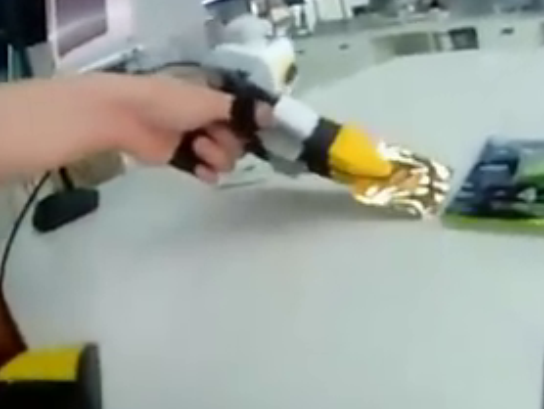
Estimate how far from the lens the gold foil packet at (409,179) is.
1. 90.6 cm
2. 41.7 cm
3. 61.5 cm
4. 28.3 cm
4
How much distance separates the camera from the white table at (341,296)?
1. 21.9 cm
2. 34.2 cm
1
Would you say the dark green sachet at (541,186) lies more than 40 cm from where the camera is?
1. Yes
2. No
2
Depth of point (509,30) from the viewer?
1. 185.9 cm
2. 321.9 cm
1
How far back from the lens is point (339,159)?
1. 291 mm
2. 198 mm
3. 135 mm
1
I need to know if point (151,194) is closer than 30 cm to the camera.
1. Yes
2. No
2
